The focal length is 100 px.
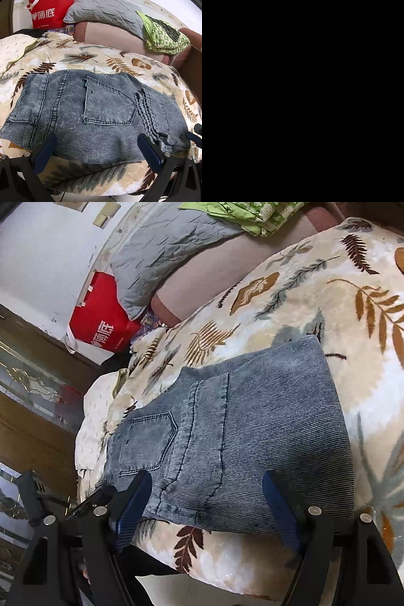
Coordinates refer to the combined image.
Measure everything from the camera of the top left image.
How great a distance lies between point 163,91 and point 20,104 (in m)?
0.44

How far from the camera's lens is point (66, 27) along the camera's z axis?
487mm

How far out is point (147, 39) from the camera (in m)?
0.51

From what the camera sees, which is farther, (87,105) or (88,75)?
(88,75)

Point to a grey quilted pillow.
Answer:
(109, 13)

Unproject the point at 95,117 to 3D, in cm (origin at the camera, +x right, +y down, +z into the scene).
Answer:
(-0.8, 2.7, 15.1)

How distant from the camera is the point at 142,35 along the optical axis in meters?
0.52

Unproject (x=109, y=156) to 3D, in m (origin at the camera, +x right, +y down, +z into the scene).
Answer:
(0.011, 0.074, 0.111)

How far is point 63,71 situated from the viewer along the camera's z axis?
195 millimetres

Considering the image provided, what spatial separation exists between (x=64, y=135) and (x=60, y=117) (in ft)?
0.11

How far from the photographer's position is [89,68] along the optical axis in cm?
29.4

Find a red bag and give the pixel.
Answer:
(47, 13)

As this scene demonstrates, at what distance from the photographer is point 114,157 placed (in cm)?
11.3

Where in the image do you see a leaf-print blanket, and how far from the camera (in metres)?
(91, 61), 0.334 metres

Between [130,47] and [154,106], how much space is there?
0.54 metres

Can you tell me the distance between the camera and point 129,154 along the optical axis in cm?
12.3

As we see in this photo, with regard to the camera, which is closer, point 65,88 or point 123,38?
point 65,88

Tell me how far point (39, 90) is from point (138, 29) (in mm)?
694

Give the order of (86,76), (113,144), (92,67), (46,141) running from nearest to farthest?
(46,141) < (113,144) < (86,76) < (92,67)

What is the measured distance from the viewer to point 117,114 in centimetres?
18.3
